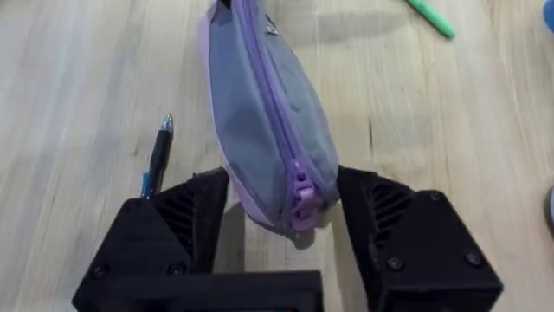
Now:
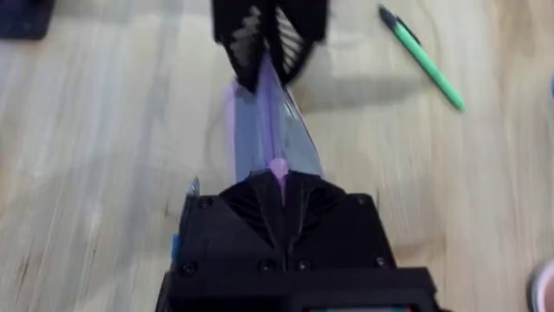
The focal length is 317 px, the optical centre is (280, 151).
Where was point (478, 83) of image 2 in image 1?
[465, 13]
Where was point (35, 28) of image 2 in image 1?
out of view
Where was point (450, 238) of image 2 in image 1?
[454, 164]
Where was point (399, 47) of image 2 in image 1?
out of view
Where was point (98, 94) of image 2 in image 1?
[65, 40]
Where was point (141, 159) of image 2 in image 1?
[110, 100]
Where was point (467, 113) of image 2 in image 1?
[458, 42]
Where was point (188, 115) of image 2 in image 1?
[161, 56]
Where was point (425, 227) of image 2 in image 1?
[425, 153]
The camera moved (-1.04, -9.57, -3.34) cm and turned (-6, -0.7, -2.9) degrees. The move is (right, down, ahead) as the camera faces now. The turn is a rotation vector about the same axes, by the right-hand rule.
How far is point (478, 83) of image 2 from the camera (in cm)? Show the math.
Match in image 1: (465, 13)
Lens distortion: small
Corrected for the turn = (465, 13) rotated by (6, 0.7, 2.9) degrees = (488, -19)
Disparity in y = -19 - 83 = -102 px
Pixels from centre = -19 - 151 = -170 px
Depth = (focal length × move down - pixels from centre × move ahead) / disparity = (317 × (-9.57) - (-170) × (-3.34)) / (-102) = (-3033.69 - 567.8) / (-102) = -3601.49 / (-102) = 35.3 cm
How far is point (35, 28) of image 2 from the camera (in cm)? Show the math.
Match in image 1: out of view, so can't triangulate
Depth ≈ 35.9 cm
